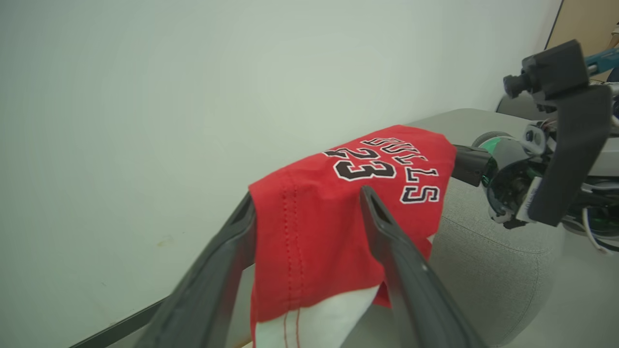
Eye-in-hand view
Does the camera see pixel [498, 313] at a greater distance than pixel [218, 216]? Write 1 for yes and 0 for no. 0
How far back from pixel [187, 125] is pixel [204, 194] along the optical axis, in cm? 8.5 centimetres.
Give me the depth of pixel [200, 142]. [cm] 46.1 centimetres.
